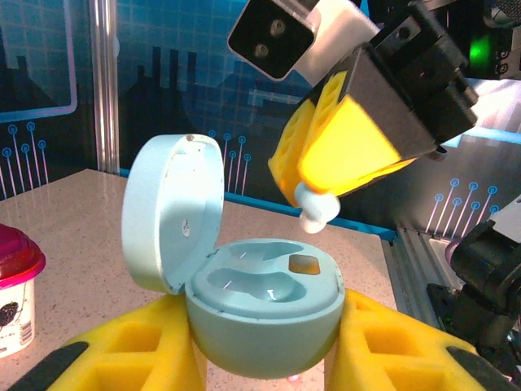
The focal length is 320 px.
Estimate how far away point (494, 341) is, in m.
0.380
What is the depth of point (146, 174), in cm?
6.4
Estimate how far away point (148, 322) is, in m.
0.071
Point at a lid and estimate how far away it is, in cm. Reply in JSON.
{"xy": [172, 208], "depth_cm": 8.6}
